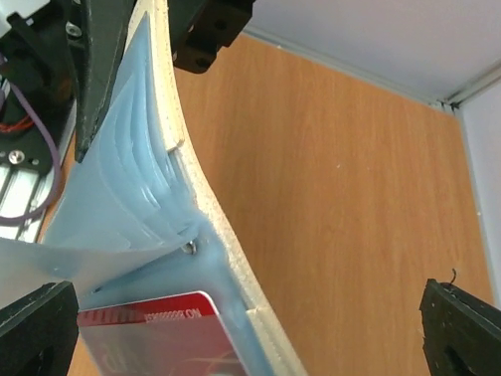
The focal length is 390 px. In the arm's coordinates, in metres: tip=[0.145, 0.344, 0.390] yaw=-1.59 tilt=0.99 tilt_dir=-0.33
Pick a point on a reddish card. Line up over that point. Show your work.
Reddish card: at (163, 351)
Going straight down, the gripper lands at: (248, 302)
Error right in the picture ~ -0.012 m
Error up in the picture ~ -0.010 m
Picture right, in the arm's axes = (cos(yaw), sin(yaw)) = (cos(-1.59), sin(-1.59)) = (-0.019, -1.000)
Picture up, in the arm's axes = (-sin(yaw), cos(yaw)) = (1.000, -0.019)
Move = error right * picture right + error up * picture up = -0.012 * (-0.019, -1.000) + (-0.010) * (1.000, -0.019) = (-0.010, 0.012) m
New position = tip + move = (0.145, 0.344) + (-0.010, 0.012) = (0.135, 0.356) m
Distance to move = sqrt((-0.010)**2 + 0.012**2) = 0.016 m
Already lined up (within 0.02 m)? 0.016 < 0.02, so yes
